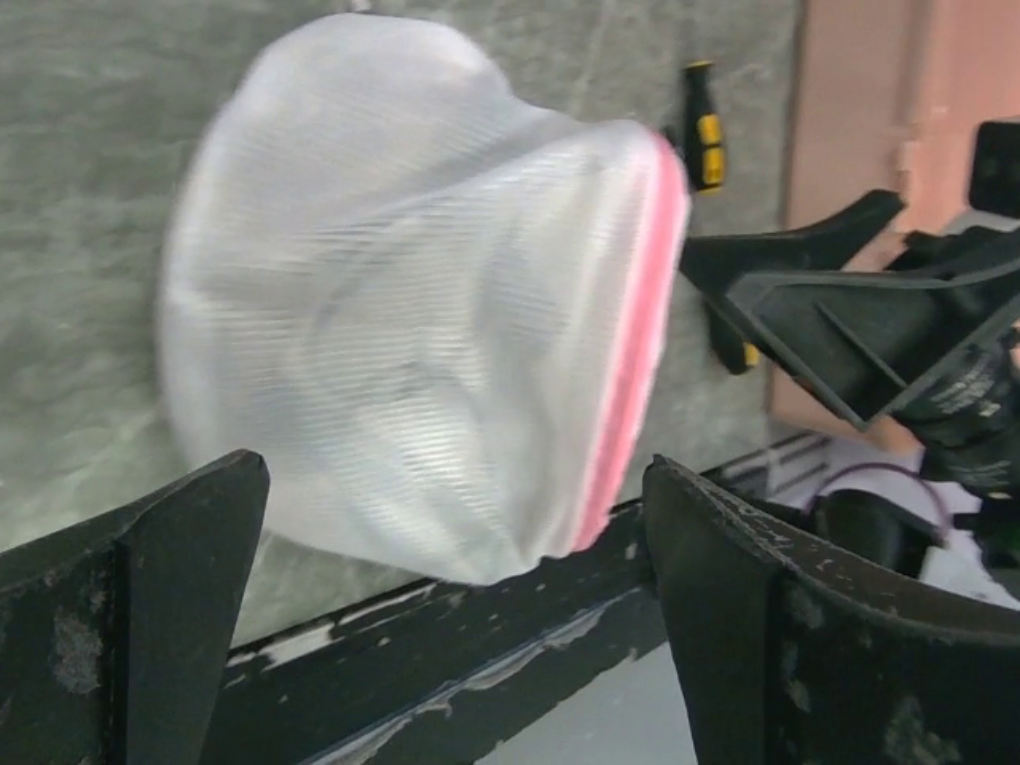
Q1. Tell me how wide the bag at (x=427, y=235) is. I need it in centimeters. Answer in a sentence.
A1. The bag at (x=427, y=235) is approximately 13.8 centimeters in width.

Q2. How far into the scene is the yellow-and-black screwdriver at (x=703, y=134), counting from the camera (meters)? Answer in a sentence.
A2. The estimated depth of the yellow-and-black screwdriver at (x=703, y=134) from the camera is 0.452 meters.

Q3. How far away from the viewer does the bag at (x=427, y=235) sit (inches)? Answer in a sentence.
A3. The bag at (x=427, y=235) has a depth from the camera of 7.8 inches.

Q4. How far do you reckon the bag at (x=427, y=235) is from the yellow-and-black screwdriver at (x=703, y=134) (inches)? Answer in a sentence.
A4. The 3D distance between the bag at (x=427, y=235) and the yellow-and-black screwdriver at (x=703, y=134) comes to 12.8 inches.

